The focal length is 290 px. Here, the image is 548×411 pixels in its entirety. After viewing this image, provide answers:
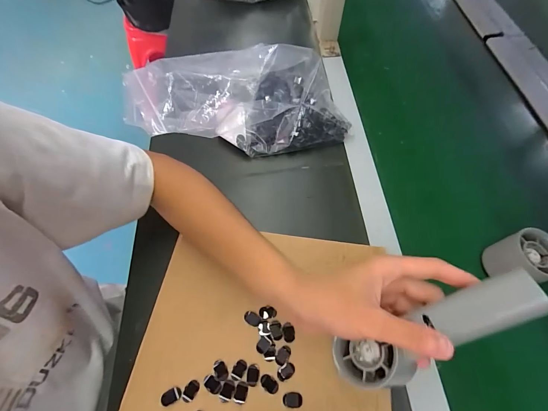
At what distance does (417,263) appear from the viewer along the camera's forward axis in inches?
9.89

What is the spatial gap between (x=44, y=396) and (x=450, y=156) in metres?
0.89

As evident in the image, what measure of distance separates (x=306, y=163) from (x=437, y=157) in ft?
1.66

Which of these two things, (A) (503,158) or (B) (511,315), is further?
(A) (503,158)

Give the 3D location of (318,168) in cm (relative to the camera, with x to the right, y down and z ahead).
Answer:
(6.6, -5.6, 44.3)

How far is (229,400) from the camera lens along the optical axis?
30.0 centimetres

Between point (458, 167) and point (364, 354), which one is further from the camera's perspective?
point (458, 167)

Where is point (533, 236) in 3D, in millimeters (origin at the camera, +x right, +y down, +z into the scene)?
(295, 35, 335)

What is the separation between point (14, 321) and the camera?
0.836ft

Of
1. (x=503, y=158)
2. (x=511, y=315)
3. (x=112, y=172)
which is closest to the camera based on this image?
(x=511, y=315)

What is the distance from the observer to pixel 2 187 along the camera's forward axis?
231mm

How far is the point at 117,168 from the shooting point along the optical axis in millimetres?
294

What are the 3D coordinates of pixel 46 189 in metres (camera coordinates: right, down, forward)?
(-0.192, -0.014, 0.248)

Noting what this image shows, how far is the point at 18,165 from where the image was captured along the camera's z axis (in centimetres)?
23.0

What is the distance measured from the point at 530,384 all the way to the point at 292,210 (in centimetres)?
39.7

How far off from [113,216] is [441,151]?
772 mm

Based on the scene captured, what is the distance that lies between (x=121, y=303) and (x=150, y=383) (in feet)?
0.64

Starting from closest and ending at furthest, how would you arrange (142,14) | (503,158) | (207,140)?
(207,140), (503,158), (142,14)

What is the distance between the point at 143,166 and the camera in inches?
12.59

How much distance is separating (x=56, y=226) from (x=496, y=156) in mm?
879

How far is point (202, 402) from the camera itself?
0.984 feet

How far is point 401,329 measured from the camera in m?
0.22
